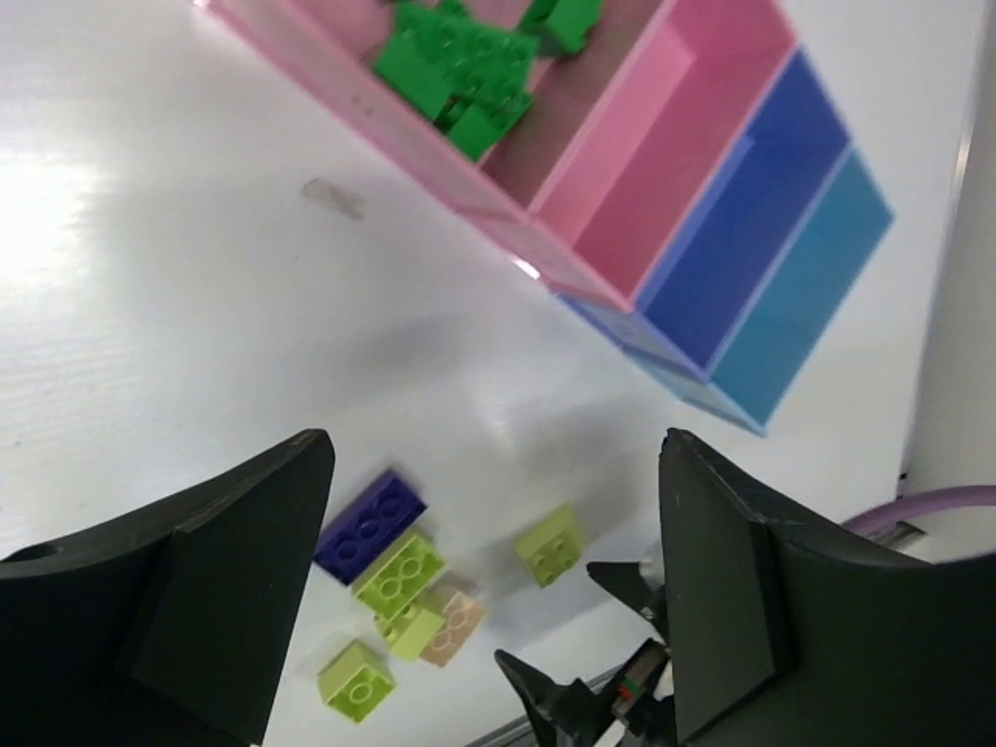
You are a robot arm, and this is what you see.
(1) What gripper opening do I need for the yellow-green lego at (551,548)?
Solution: Roughly 4.2 cm.
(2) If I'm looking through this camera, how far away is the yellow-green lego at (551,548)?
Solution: Roughly 39.6 cm from the viewpoint.
